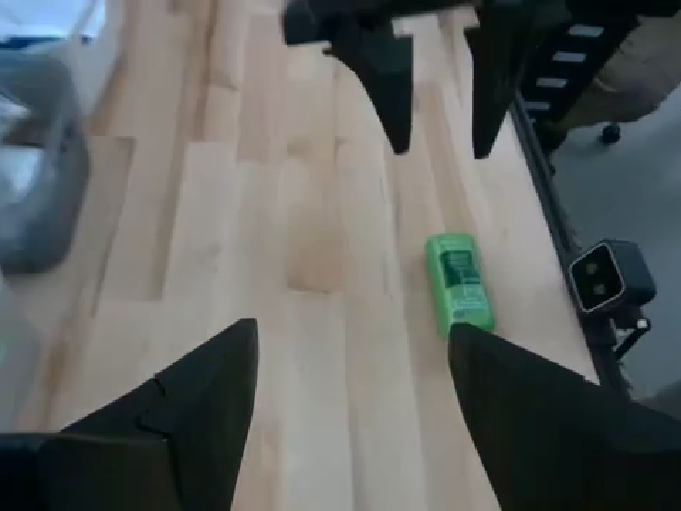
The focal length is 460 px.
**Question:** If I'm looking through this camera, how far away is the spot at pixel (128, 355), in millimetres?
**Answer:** 296 millimetres from the camera.

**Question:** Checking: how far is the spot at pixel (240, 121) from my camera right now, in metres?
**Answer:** Roughly 0.421 metres.

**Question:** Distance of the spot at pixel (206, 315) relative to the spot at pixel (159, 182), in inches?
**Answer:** Roughly 5.0 inches.

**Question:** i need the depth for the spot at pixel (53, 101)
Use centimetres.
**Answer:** Somewhere near 34.0 centimetres.

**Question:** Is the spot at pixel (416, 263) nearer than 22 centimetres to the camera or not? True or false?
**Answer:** False

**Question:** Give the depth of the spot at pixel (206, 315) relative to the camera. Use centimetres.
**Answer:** It's roughly 32.0 centimetres from the lens.

